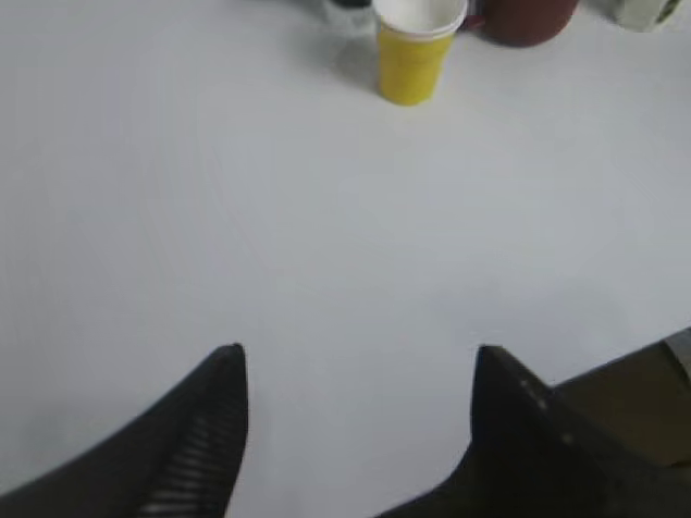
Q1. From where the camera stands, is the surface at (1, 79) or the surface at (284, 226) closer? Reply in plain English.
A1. The surface at (284, 226) is nearer.

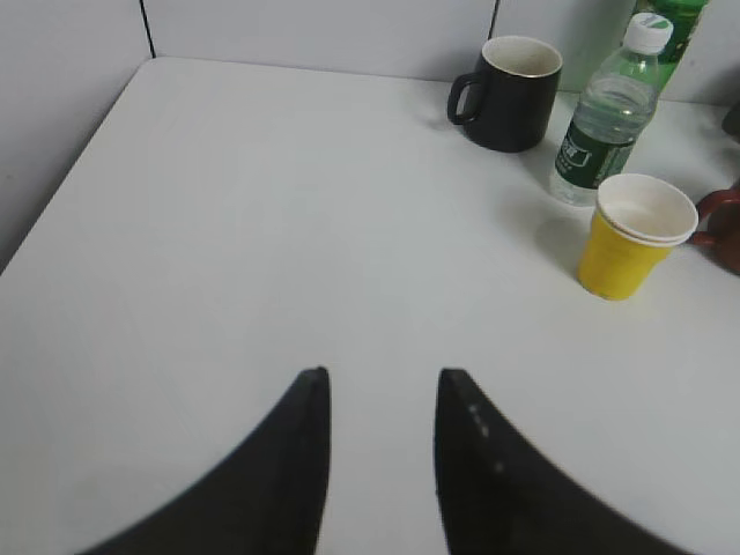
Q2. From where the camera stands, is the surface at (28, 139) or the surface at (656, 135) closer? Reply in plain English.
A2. The surface at (28, 139) is nearer.

